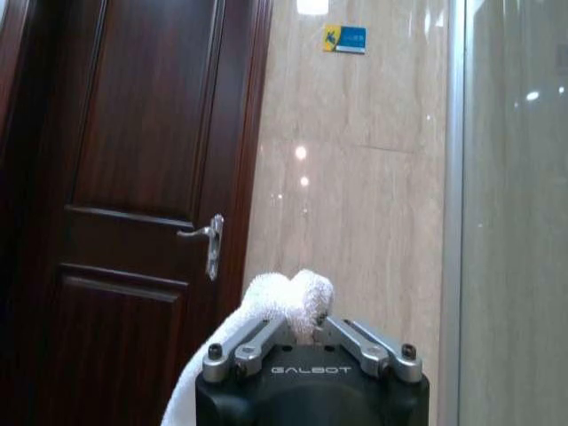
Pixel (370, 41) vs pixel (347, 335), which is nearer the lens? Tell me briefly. Pixel (347, 335) is closer.
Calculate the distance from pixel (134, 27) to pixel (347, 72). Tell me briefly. 77.2 centimetres or so.
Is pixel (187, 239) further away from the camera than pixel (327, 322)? Yes.
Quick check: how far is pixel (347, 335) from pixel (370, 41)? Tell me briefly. ~84.2 centimetres
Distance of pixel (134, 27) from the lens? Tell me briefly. Maybe 102.6 centimetres.
